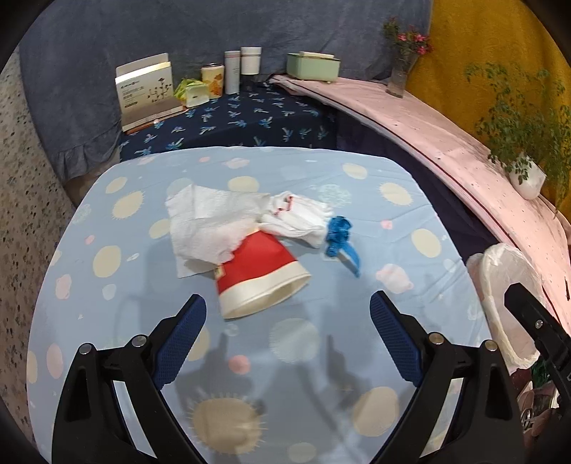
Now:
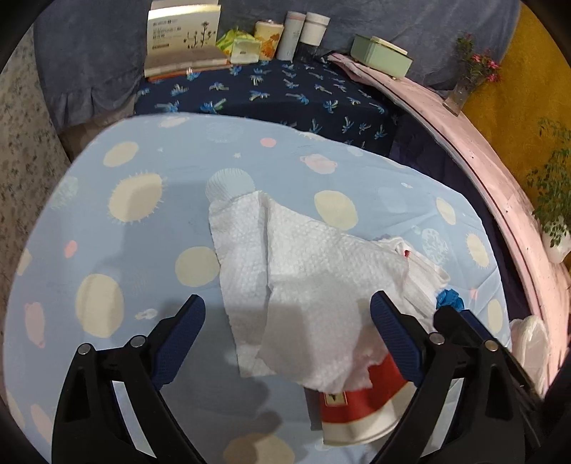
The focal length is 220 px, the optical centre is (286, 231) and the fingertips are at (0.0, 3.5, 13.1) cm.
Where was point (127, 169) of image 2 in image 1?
[121, 192]
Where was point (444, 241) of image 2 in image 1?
[346, 191]
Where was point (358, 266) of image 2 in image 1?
[239, 204]
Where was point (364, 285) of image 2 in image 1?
[239, 211]
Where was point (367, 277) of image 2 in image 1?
[242, 208]
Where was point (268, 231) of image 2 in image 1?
[193, 200]
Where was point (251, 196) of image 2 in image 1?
[187, 188]
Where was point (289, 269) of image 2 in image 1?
[203, 216]
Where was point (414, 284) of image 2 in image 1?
[294, 214]
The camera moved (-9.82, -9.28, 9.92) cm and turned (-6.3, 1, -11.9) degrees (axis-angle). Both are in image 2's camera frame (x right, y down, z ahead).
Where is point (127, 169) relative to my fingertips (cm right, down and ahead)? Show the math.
In image 1: (121, 192)
Lens distortion: too large to triangulate
Depth ≈ 19.0 cm
Right of the camera ≈ -17.6 cm
Down from the camera ≈ -6.9 cm
From the fingertips = (right, down, depth) - fingertips = (-17.6, -6.9, 19.0) - (0.0, 3.5, 13.1) = (-17.6, -10.4, 5.9) cm
Would the fingertips close on that exact spot? no
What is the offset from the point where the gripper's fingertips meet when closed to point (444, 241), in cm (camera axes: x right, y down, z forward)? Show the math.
In image 1: (346, 191)
Lens distortion: too large to triangulate
Depth ≈ 22.9 cm
Right of the camera ≈ 20.2 cm
Down from the camera ≈ 1.3 cm
From the fingertips = (right, down, depth) - fingertips = (20.2, 1.3, 22.9) - (0.0, 3.5, 13.1) = (20.2, -2.2, 9.8) cm
Would the fingertips close on that exact spot? no
